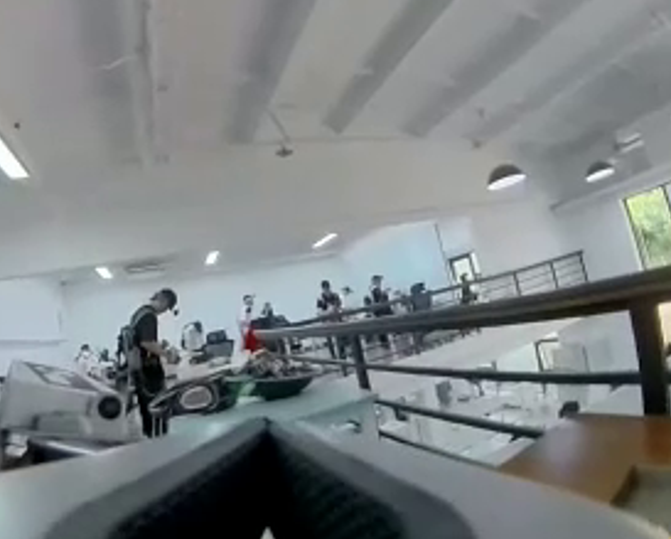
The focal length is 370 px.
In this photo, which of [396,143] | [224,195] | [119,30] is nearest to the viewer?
[119,30]

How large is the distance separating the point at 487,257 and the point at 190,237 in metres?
4.398

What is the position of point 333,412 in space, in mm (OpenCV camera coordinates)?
(-2, 544, 1386)

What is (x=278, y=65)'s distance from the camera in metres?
3.436

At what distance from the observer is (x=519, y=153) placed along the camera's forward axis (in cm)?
615.1

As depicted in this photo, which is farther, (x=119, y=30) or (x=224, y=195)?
(x=224, y=195)

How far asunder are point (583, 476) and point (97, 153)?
487.7cm

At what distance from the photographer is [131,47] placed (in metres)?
2.425

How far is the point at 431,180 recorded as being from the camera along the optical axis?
217.64 inches

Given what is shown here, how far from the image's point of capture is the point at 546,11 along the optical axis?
3570 mm

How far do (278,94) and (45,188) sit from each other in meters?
3.071

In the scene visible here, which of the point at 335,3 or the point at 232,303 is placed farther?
the point at 232,303

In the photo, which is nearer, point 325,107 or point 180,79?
point 180,79

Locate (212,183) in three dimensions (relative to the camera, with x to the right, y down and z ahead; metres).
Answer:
(-1.550, -1.094, 4.460)

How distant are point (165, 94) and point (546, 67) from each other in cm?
492.2

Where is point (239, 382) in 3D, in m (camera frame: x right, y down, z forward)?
(-0.426, 0.520, 1.621)

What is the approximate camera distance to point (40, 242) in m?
3.526

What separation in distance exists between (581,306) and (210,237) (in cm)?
413.6

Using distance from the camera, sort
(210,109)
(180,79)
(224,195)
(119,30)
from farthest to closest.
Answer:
1. (224,195)
2. (210,109)
3. (180,79)
4. (119,30)

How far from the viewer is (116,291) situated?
4.506 m

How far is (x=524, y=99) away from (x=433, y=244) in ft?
8.693

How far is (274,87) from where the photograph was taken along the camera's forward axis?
3725mm

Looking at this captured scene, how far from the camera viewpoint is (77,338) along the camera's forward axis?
4241mm
